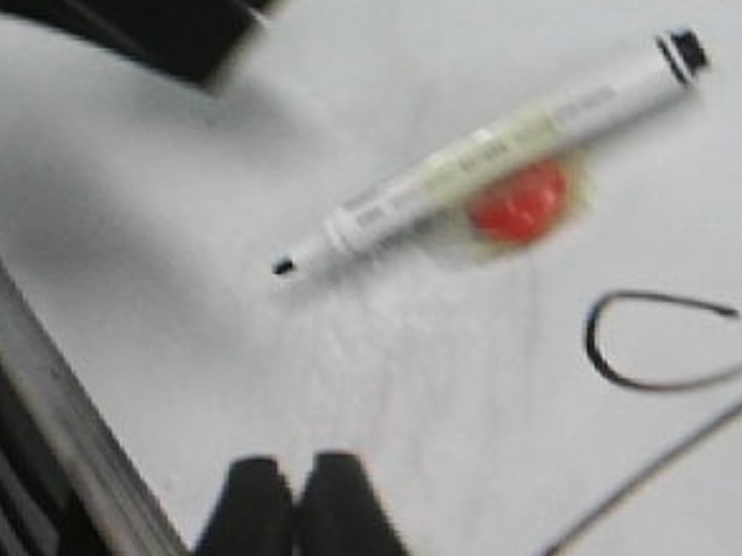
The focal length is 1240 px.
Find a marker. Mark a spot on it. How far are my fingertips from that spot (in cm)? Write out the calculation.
Where the fingertips would meet: pixel (310, 541), depth ≈ 11.7 cm
Marker: pixel (656, 77), depth ≈ 34.6 cm
Ahead = object depth − fingertip depth = 34.6 − 11.7 = 22.9 cm
Right of the fingertips ≈ 9.8 cm
Down from the fingertips ≈ -6.7 cm
Straight-line distance = √(ahead² + right² + down²) = √(22.9² + 9.8² + (-6.7)²) = 25.8 cm
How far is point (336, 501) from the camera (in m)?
0.10
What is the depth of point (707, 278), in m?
0.33
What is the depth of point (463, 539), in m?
0.34
